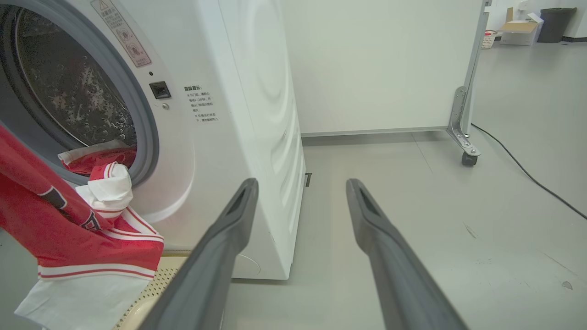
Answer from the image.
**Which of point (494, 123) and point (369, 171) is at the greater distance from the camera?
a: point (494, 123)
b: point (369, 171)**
a

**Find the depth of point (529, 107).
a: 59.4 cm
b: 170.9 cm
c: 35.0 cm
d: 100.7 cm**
d

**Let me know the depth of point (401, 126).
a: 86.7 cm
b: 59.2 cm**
a

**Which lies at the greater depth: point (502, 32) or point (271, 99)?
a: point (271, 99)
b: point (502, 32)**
b

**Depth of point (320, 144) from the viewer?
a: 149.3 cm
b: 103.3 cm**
b

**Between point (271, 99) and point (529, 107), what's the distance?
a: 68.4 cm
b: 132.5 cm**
b

